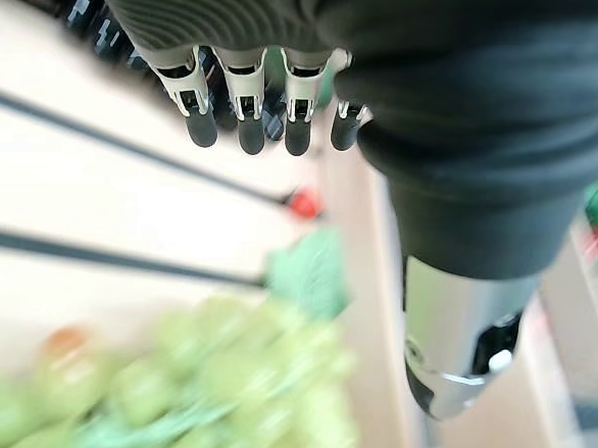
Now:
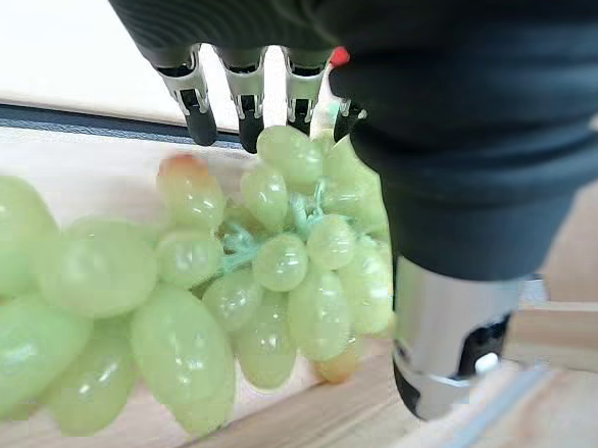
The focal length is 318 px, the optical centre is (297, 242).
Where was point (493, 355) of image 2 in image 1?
on the gripper
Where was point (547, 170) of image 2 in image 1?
on the gripper
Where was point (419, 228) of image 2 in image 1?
on the gripper
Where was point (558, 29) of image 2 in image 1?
on the gripper
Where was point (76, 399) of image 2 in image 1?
out of view
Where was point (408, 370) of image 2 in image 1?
on the gripper
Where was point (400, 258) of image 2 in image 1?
on the gripper
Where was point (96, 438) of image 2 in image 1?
out of view
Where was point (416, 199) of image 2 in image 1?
on the gripper
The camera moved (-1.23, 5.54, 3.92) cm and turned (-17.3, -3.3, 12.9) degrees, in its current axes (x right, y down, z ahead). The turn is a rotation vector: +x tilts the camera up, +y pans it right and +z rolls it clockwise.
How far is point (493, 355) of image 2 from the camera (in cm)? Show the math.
Match in image 1: it moves with the camera, so can't triangulate
Depth: about 7.8 cm
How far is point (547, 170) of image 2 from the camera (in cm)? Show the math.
Match in image 1: it moves with the camera, so can't triangulate
Depth: about 5.2 cm
